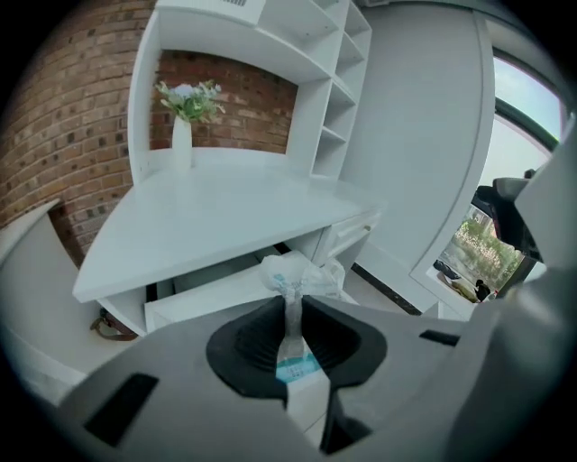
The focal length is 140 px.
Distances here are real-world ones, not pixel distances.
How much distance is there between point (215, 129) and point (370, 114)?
1.150 meters

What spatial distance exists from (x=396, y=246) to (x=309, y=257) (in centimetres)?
100.7

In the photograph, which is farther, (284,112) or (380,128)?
(380,128)

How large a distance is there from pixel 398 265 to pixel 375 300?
0.356 m

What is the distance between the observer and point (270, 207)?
0.883 feet

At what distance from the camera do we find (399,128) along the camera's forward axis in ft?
2.289

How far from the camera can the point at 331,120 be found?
76.0 cm

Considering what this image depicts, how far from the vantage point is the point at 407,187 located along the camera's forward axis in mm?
786

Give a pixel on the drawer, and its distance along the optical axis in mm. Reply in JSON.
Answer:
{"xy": [205, 294], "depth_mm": 224}

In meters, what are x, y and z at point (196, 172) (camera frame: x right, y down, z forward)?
(-0.327, -0.202, 0.409)

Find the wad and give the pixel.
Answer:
(297, 273)

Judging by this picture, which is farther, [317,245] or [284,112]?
[284,112]

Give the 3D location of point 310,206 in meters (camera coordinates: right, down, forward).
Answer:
(0.051, -0.056, 0.322)

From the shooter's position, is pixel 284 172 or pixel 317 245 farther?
pixel 284 172

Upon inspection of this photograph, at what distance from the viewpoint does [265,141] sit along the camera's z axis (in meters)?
0.737

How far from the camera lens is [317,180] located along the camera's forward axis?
24.56 inches

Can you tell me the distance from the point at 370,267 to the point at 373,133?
115.4 centimetres

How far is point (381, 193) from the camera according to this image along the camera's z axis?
3.103 ft

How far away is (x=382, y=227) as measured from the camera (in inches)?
39.24
